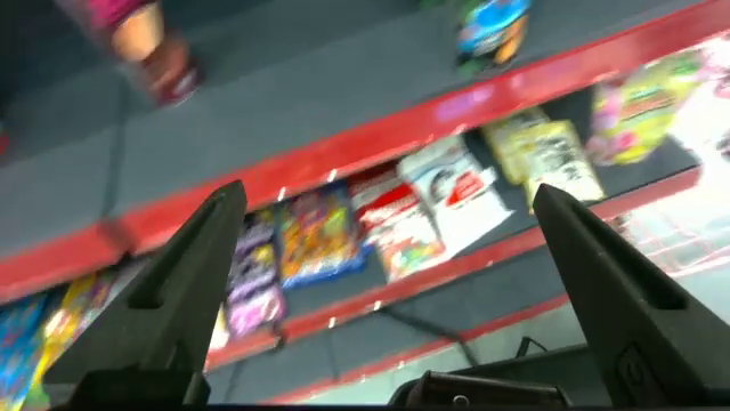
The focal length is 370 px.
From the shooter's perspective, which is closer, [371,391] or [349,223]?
[349,223]

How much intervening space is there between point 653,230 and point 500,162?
0.741 m

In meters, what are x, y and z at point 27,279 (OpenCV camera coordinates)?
(-0.343, 0.067, 0.379)

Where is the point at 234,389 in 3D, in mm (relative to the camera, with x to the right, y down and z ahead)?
(-363, 494, 1045)

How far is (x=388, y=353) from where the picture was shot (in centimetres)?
102.6

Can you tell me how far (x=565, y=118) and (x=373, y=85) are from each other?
61.1cm

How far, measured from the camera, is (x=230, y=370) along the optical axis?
106.6 centimetres

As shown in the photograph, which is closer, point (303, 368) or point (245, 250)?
point (245, 250)

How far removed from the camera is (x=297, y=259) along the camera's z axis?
2.376 feet

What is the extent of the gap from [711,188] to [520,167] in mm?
927

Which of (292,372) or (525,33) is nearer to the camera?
(525,33)

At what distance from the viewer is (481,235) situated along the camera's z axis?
70.8 cm

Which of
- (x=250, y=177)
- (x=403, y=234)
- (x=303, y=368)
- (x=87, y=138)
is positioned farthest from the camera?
(x=303, y=368)

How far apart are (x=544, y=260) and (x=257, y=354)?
2.844ft

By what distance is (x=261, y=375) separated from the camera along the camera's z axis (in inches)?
41.38

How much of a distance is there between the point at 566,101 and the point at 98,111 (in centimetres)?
87.7

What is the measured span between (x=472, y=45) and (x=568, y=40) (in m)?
0.101

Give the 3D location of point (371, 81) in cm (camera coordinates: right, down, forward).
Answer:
(0.7, -13.5, 38.3)

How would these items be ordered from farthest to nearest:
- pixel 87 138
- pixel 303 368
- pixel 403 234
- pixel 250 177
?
1. pixel 303 368
2. pixel 403 234
3. pixel 87 138
4. pixel 250 177

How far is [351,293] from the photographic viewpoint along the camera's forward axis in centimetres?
70.3

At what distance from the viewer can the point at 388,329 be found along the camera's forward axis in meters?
1.051

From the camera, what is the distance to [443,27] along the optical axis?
405 mm

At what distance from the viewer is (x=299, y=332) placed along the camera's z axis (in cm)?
71.7
